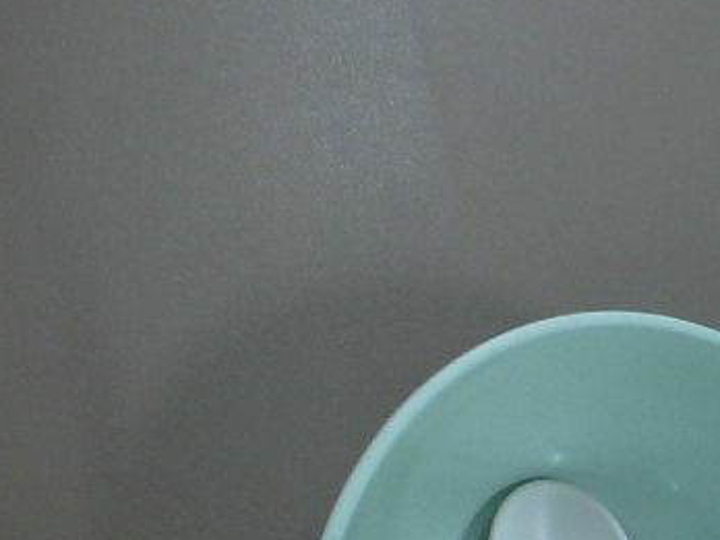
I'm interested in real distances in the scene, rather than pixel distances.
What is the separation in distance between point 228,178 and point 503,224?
0.239ft

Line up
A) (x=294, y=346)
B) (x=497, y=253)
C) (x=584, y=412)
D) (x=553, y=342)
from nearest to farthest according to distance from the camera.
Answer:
(x=553, y=342), (x=584, y=412), (x=294, y=346), (x=497, y=253)

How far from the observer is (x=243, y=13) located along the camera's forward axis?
25.7cm

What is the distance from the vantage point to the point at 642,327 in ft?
0.624

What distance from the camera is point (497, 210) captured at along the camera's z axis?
25.6 cm

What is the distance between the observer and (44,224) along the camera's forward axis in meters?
0.226

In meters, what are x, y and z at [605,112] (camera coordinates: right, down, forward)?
(0.071, -0.046, 0.276)

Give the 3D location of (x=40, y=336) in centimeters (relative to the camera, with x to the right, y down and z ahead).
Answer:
(-7.0, 1.5, 21.8)

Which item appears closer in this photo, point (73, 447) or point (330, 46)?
point (73, 447)

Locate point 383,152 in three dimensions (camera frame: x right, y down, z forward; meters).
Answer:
(0.006, -0.031, 0.254)

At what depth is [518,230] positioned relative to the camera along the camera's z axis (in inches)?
10.08

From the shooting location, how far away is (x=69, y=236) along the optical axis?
226 millimetres

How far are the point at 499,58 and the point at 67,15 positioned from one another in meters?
0.115

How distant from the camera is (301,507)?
8.58 inches

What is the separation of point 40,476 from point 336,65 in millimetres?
126

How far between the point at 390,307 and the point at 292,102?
0.059m

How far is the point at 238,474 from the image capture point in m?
0.217

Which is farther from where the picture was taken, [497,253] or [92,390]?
[497,253]

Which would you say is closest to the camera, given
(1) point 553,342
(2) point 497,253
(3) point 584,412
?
(1) point 553,342

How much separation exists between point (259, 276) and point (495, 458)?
0.233ft

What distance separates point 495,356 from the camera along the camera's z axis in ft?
0.588

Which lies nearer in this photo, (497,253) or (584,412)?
(584,412)

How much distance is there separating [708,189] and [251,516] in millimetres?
161
